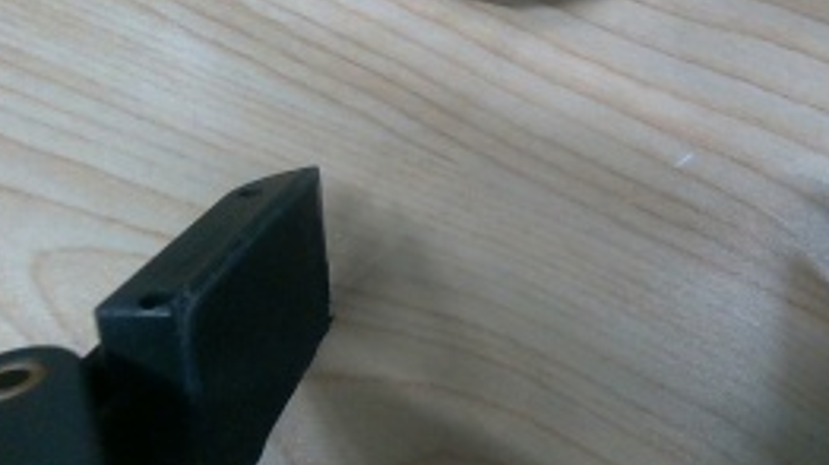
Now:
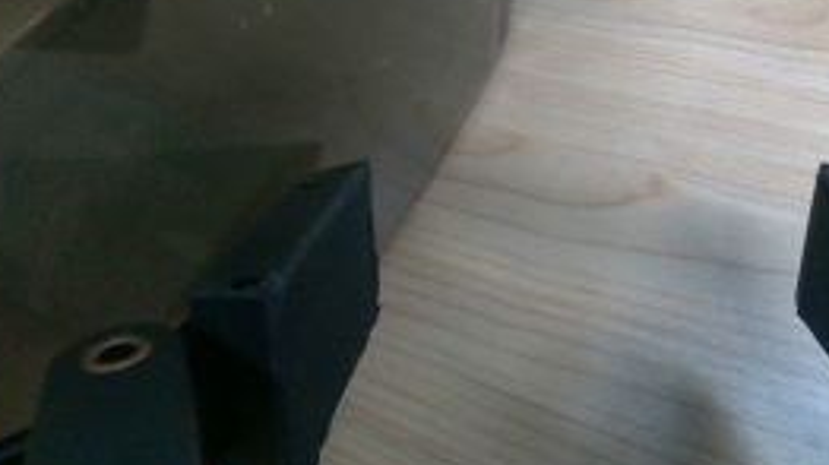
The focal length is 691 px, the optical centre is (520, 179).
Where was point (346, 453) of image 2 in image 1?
out of view
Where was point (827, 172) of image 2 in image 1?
on the gripper
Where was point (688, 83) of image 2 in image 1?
out of view
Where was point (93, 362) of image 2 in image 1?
on the gripper
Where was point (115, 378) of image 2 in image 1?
on the gripper
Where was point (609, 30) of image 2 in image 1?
out of view
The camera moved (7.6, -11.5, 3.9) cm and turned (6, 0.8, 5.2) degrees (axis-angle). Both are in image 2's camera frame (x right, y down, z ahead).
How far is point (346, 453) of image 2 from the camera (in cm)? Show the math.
Same point in image 1: out of view, so can't triangulate
Estimated depth ≈ 12.2 cm
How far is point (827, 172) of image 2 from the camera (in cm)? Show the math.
Same point in image 1: it moves with the camera, so can't triangulate
Estimated depth ≈ 9.6 cm
